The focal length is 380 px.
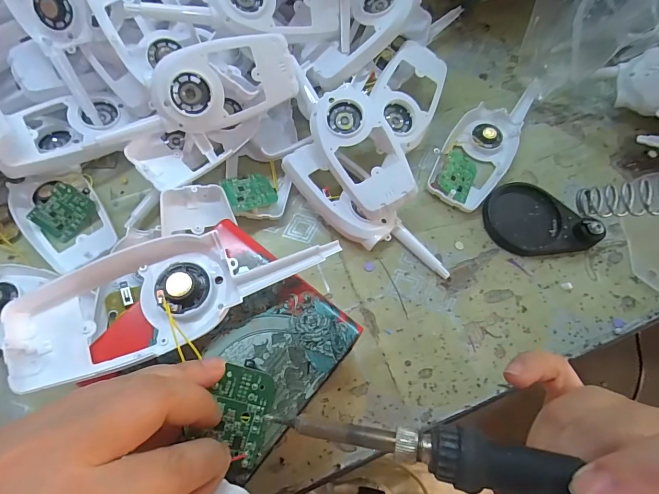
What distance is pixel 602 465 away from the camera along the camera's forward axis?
0.420 ft

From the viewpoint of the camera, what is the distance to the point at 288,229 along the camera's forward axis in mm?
329

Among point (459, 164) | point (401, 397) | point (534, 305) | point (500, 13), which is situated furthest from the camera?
point (500, 13)

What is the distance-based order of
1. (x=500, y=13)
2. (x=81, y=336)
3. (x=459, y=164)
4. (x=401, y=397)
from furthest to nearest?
1. (x=500, y=13)
2. (x=459, y=164)
3. (x=401, y=397)
4. (x=81, y=336)

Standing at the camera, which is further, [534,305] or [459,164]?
[459,164]

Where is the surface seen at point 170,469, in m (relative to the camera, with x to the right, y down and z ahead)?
(-0.055, 0.077, 0.131)

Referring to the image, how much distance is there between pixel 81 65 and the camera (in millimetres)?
318

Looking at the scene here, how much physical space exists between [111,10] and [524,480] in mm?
394

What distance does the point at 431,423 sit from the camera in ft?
0.905

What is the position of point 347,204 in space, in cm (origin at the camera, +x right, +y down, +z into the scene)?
(1.5, -3.4, 31.1)

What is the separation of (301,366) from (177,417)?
7.0cm

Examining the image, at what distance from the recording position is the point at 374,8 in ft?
1.088

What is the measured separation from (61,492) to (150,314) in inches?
4.14

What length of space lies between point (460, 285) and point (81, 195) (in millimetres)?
323

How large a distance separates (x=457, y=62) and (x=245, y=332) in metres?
0.369

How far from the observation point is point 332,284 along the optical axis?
31.2cm

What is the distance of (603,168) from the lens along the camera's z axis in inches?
14.37

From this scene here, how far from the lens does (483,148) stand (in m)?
0.359

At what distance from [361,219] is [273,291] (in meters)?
0.122

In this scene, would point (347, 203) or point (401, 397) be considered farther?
point (347, 203)

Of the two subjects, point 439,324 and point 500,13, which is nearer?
point 439,324

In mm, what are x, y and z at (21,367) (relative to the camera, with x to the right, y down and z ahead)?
(-149, 58, 184)

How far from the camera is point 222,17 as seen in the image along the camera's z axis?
0.956ft
